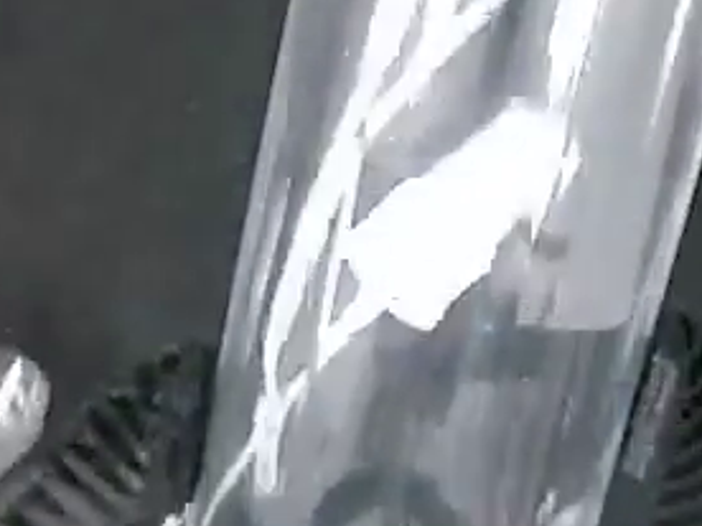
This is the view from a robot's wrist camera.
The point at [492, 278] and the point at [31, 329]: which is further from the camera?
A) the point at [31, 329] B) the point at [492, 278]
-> A
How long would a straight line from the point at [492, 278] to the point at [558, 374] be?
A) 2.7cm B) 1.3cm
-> B
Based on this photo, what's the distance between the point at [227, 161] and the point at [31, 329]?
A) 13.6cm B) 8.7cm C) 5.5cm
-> C
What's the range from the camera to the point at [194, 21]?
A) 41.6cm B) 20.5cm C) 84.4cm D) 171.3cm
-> B
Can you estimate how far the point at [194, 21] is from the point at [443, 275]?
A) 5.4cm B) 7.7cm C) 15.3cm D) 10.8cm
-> D
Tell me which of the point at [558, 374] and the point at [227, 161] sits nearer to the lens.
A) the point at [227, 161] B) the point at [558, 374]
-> B
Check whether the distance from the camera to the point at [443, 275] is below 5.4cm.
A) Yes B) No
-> B
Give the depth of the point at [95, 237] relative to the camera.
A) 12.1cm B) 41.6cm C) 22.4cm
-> C
